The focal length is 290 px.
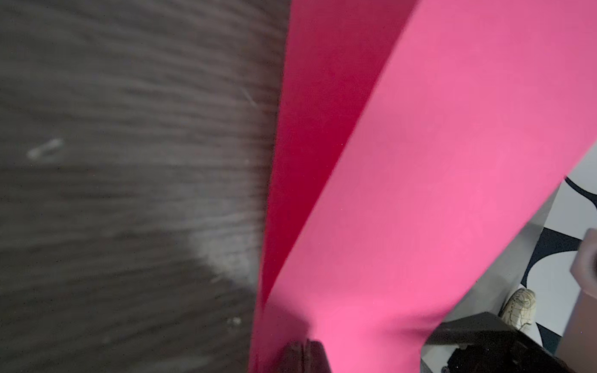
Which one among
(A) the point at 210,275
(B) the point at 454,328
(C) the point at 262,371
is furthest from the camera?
(B) the point at 454,328

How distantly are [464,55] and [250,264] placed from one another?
62 mm

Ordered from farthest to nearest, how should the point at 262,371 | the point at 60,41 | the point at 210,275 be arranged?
1. the point at 262,371
2. the point at 210,275
3. the point at 60,41

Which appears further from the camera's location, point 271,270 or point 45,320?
point 271,270

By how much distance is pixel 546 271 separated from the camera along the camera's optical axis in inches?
22.11

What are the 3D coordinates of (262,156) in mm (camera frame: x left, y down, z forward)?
(8, -6, 62)

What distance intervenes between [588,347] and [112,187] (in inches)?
8.36

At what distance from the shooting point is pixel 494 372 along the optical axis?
0.538ft

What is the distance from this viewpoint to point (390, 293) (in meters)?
0.101

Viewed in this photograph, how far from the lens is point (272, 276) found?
7.5cm

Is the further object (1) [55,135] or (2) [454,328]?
(2) [454,328]

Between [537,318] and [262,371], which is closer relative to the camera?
[262,371]

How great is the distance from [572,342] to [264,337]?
17.2cm

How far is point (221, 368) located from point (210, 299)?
0.022 m

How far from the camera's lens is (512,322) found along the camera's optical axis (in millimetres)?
432

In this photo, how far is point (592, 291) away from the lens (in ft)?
0.450

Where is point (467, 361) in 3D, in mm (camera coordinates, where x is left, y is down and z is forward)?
(-100, 97, 166)

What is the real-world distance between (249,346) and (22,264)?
0.055 m

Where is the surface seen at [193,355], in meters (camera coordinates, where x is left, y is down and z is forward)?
(0.024, 0.037, 0.065)

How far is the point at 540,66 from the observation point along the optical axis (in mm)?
66

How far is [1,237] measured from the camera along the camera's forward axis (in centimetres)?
3.8

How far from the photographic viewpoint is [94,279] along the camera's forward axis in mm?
47

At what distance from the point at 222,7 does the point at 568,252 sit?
0.733m
